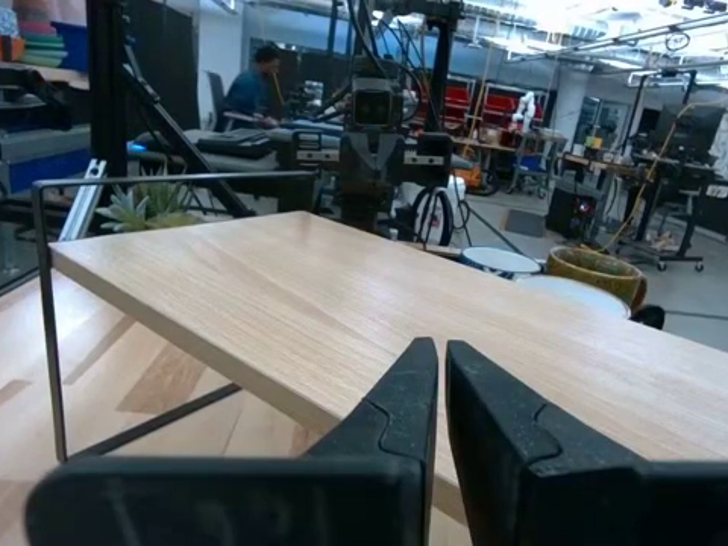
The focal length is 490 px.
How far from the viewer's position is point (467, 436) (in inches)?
3.13

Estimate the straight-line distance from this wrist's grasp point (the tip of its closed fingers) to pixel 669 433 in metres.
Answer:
0.125

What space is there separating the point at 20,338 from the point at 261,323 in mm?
352

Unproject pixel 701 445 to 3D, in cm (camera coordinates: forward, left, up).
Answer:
(17.0, -12.3, -6.3)

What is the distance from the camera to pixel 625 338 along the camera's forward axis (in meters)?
0.253

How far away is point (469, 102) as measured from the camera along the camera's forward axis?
183.12 inches

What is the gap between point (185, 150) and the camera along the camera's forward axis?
72.5cm

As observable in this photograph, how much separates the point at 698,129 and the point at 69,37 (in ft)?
15.478

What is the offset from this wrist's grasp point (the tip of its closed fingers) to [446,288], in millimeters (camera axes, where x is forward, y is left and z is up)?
(178, -32, 10)

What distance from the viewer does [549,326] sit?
25.5cm

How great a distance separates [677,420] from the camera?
183mm

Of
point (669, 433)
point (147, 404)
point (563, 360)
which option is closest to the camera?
point (669, 433)

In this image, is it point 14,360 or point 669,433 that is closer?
point 669,433

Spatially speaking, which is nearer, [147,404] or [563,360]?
[563,360]

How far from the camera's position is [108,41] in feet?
2.193

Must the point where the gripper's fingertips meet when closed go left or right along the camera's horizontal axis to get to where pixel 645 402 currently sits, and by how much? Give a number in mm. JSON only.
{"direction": "right", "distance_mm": 99}

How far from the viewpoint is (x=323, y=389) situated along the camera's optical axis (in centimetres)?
17.6

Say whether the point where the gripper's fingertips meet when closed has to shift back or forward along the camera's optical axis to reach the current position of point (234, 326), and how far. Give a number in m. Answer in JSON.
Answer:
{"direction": "forward", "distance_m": 0.103}

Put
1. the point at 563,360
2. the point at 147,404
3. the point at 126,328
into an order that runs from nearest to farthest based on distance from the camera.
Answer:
the point at 563,360
the point at 147,404
the point at 126,328

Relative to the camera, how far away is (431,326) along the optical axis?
23.7 cm

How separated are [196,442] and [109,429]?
0.061 meters

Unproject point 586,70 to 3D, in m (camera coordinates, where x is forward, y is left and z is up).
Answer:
(4.345, -2.023, 1.843)

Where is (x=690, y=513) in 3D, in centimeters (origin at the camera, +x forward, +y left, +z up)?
(3.4, -2.4, -1.7)

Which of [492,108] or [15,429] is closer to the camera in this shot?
[15,429]

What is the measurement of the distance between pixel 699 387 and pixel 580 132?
4870 millimetres

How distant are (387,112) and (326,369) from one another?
462mm

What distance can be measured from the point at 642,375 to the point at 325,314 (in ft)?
0.489
